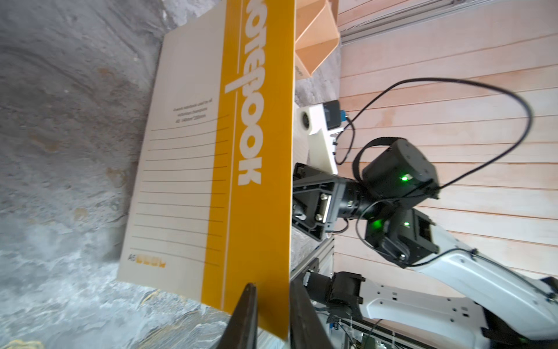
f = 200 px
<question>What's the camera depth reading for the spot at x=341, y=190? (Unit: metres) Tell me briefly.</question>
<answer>It's roughly 0.196 meters from the lens.</answer>
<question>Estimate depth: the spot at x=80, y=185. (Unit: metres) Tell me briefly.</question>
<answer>0.139 meters, roughly.</answer>
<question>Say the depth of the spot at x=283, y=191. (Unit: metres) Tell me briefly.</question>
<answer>That's 0.090 meters.</answer>
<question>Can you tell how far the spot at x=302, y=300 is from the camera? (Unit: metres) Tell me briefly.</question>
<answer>I'd say 0.078 meters.</answer>
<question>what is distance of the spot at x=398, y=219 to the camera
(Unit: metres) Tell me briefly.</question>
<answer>0.255 meters, roughly.</answer>
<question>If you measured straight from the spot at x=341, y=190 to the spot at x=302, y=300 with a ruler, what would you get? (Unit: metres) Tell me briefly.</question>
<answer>I'd say 0.135 meters.</answer>
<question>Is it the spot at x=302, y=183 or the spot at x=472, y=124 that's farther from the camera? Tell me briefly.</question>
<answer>That would be the spot at x=472, y=124.</answer>
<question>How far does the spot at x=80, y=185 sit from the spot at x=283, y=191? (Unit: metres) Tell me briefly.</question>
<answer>0.150 meters</answer>
